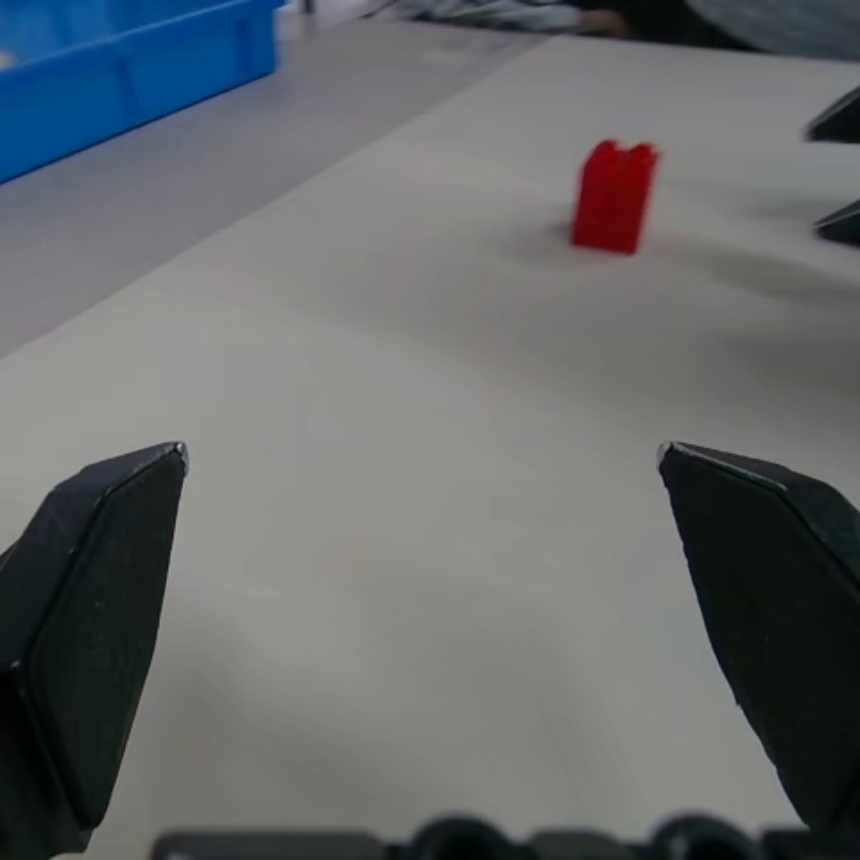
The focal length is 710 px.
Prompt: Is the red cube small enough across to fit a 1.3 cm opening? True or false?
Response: False.

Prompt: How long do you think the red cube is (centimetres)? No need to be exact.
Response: About 5 cm.

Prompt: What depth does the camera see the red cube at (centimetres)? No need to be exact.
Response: About 31 cm.

